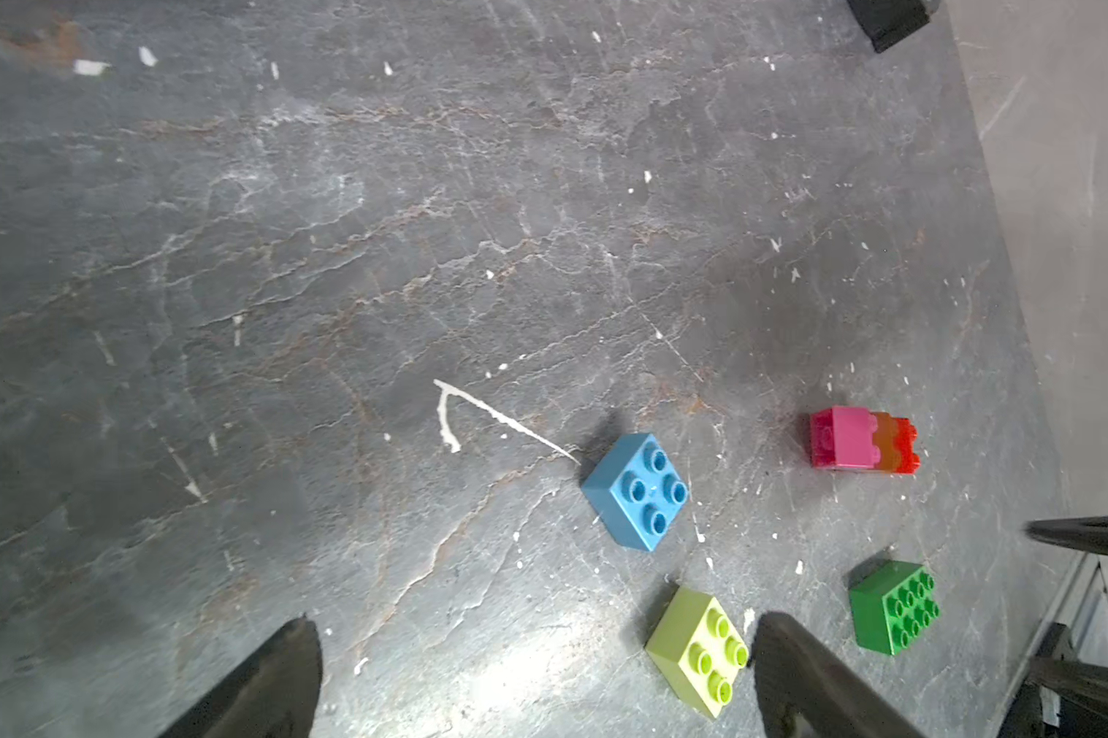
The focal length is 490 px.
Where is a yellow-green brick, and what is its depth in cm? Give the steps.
Position in the image: (697, 649)
Edges: (676, 692), (723, 610)
Apparent span = sqrt((723 - 676)**2 + (692 - 610)**2) = 95 px
True span ~ 3.8 cm
Depth = focal length * true span / apparent span = 490 * 3.8 / 95 = 19.6 cm
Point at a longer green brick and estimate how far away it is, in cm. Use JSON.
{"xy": [892, 600], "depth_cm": 28.9}
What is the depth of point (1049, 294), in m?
0.614
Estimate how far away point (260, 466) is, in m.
0.142
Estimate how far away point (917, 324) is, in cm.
41.5
